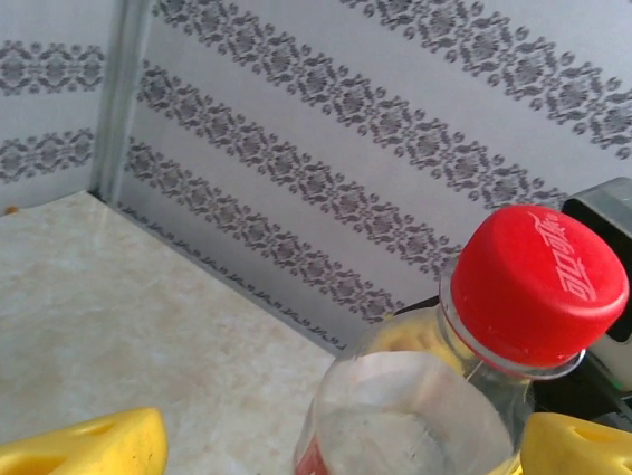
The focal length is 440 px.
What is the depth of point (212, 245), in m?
0.786
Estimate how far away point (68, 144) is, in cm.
69.1
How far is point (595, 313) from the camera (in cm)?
7.4
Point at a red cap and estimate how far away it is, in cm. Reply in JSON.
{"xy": [538, 285], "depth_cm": 7.6}
